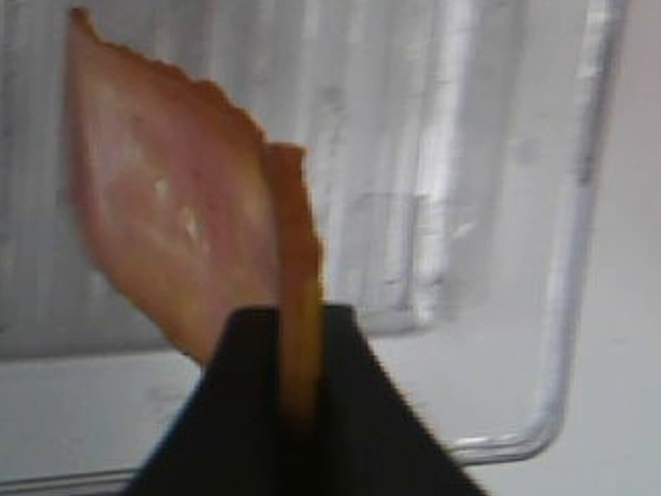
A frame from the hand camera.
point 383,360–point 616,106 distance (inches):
3.5
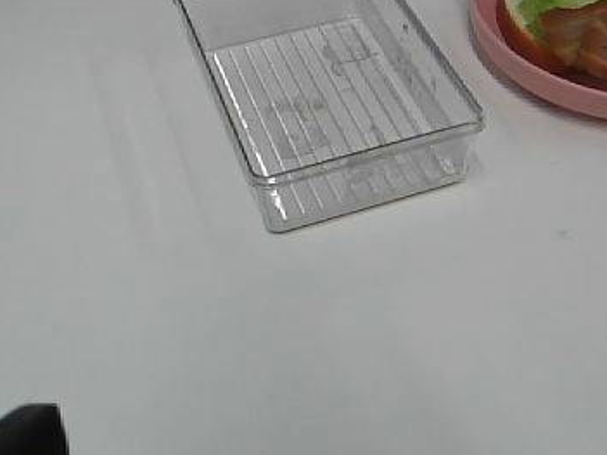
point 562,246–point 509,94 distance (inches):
5.1
